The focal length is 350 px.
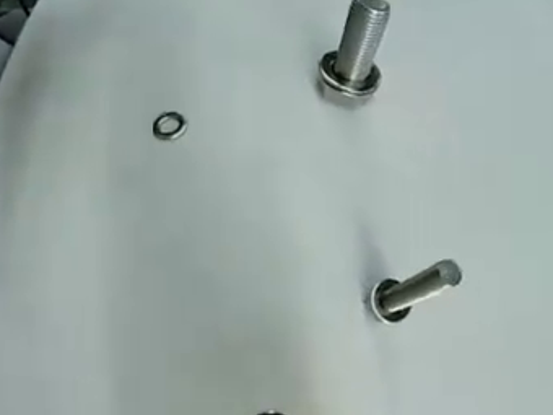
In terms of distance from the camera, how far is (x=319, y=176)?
0.562 feet

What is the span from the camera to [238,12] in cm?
23.0

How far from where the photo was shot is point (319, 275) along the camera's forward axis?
5.91 inches

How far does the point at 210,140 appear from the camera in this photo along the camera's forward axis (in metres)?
0.177

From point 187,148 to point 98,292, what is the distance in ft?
0.276

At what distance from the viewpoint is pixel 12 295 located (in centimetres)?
13.6

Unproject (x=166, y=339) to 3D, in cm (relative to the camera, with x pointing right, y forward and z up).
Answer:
(-4.7, 13.4, -5.5)

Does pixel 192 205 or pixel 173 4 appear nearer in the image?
pixel 192 205

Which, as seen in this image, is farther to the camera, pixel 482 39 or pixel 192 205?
pixel 482 39

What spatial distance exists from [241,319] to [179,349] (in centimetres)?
3.0

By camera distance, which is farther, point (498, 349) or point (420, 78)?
point (420, 78)

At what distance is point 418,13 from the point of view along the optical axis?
25.4 cm

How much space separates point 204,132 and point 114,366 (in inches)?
4.90

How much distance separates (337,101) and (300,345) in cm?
13.6

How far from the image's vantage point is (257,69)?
20.2 centimetres

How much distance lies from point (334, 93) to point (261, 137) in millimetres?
49

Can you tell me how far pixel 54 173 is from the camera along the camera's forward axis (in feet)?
0.545

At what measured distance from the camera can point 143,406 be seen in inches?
4.76

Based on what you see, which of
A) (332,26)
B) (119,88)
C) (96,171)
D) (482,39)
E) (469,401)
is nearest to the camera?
(469,401)

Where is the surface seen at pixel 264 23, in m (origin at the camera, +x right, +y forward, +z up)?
(-0.007, 0.224, 0.134)

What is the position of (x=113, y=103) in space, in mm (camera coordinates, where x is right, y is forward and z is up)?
(-96, 187, 67)

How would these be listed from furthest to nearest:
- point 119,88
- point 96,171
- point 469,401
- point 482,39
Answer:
point 482,39
point 119,88
point 96,171
point 469,401

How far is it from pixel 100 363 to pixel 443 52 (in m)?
0.303
